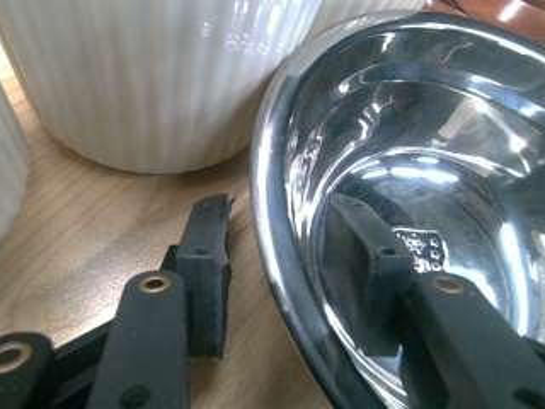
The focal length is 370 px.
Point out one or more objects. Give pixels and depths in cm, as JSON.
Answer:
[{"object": "shiny steel bowl", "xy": [423, 171], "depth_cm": 13.4}]

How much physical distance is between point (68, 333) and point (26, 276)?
0.019 m

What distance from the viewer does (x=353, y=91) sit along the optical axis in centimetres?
11.7

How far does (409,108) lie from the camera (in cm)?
12.9

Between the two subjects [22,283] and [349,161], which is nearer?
[22,283]

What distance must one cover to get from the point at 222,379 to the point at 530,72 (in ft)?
0.430

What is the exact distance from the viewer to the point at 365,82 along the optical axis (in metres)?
0.118

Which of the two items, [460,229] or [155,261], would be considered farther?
[460,229]

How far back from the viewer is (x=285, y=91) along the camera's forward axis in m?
0.085

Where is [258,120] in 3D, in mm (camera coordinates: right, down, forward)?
(-3, -18, 81)

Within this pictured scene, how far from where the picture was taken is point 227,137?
105mm

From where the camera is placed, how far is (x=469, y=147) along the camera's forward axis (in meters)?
0.135

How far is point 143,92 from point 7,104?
3.6 cm

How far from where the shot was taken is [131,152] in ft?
0.321

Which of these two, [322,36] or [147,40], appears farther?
[322,36]

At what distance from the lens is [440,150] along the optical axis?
5.36 inches

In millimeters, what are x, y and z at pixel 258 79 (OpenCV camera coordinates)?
(-4, -31, 90)

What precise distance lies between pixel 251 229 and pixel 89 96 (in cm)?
6.3
